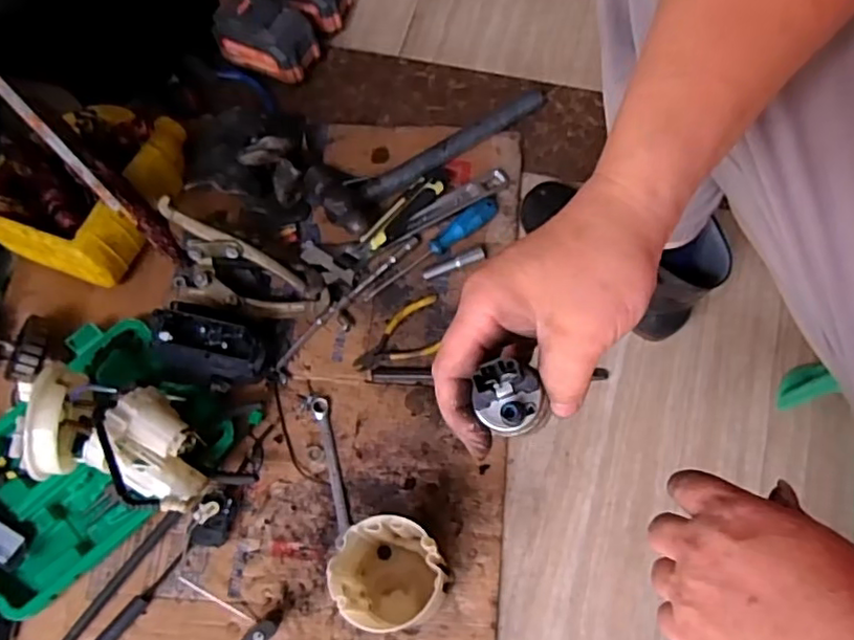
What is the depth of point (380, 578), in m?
0.58
